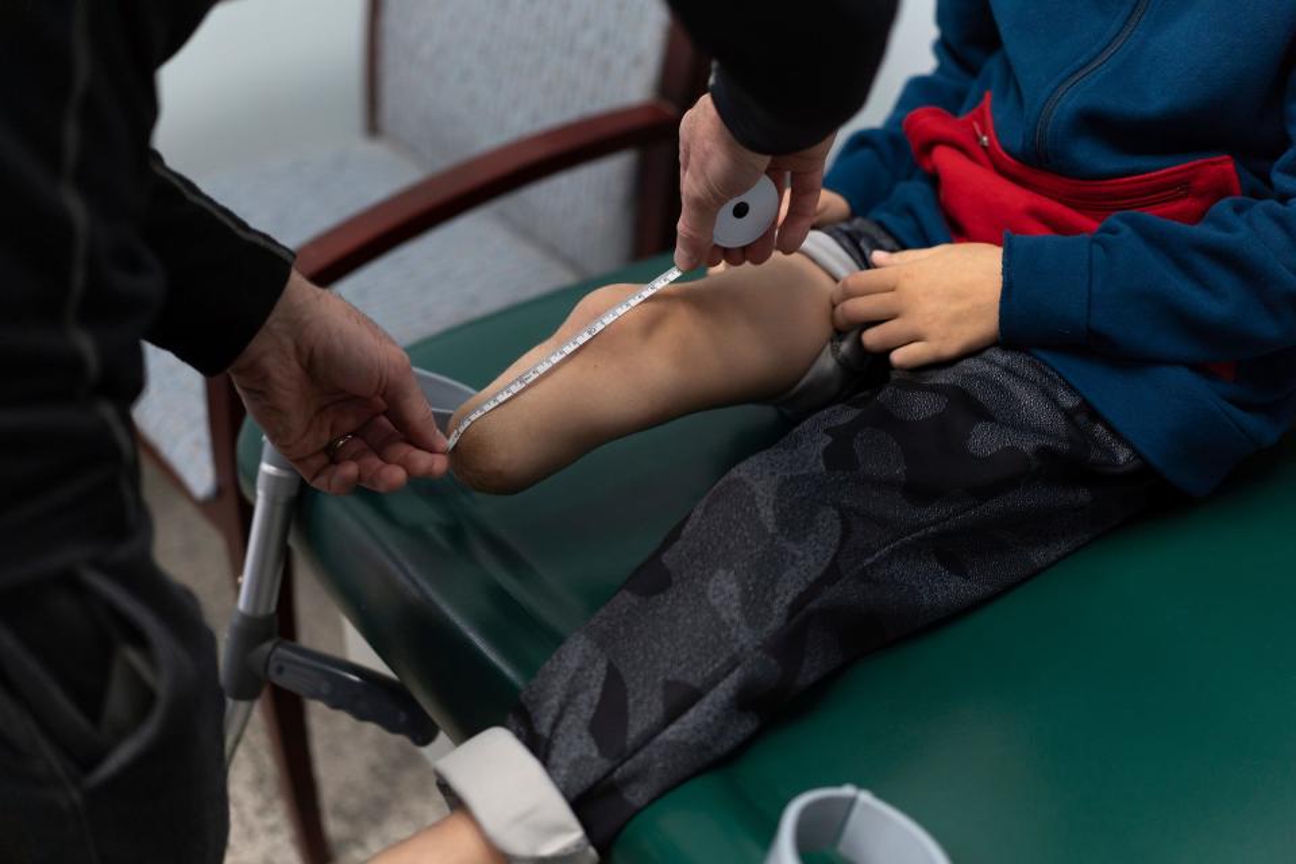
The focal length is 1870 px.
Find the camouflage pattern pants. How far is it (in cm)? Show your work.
Position in the image: (822, 569)
Opposite edges: (536, 752), (1082, 401)
Size in the image = √((1082 − 536)² + (752 − 401)²) = 649 px
True size ≈ 41.4 cm
Depth = focal length × true size / size in the image = 1870 × 41.4 / 649 = 119.3 cm
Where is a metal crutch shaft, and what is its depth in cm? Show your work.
Position in the image: (258, 593)
Opposite edges: (228, 760), (280, 455)
Size in the image = √((280 − 228)² + (760 − 455)²) = 309 px
True size ≈ 22.4 cm
Depth = focal length × true size / size in the image = 1870 × 22.4 / 309 = 135.6 cm
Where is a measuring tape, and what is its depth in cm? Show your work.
Position in the image: (725, 234)
Opposite edges: (447, 442), (776, 193)
Size in the image = √((776 − 447)² + (442 − 193)²) = 413 px
True size ≈ 26.7 cm
Depth = focal length × true size / size in the image = 1870 × 26.7 / 413 = 120.9 cm
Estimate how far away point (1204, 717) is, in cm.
117.4
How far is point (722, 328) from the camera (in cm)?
125.9
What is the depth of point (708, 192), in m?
1.16
